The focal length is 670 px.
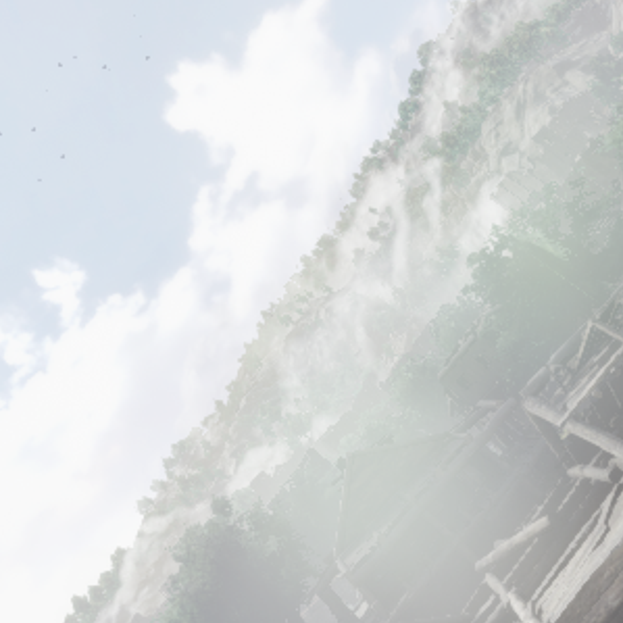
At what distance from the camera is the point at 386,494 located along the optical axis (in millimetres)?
33878

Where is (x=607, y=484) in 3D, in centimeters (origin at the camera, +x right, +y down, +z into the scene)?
(930, 544, 2074)

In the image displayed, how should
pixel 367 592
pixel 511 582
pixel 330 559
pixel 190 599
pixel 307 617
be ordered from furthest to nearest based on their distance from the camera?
pixel 307 617 → pixel 190 599 → pixel 330 559 → pixel 367 592 → pixel 511 582

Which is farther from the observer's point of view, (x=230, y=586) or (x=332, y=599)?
(x=230, y=586)

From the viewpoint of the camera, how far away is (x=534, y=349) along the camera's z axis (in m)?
37.9

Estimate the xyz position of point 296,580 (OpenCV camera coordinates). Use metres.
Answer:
(-0.79, 16.02, 39.46)

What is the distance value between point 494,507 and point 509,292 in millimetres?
12814

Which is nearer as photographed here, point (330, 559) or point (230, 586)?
point (330, 559)

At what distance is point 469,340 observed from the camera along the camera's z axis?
41422mm

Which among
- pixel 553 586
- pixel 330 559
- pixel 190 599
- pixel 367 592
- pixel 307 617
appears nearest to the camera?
pixel 553 586

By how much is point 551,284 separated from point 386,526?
16878 mm

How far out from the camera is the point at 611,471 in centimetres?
1883

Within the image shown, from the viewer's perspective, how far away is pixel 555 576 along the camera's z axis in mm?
16785

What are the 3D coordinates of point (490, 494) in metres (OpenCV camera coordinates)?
(8.48, 8.67, 31.18)

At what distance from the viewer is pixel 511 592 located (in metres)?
18.9

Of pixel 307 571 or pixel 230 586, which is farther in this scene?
pixel 230 586

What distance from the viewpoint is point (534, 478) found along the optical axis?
38.7 m

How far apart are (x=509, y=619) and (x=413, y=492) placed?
1334 centimetres

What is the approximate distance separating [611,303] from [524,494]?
17886 millimetres

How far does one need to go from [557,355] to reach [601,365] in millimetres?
2034

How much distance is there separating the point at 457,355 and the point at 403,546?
13862mm

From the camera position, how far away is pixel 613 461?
63.0 feet

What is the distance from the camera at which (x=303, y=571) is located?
3877cm
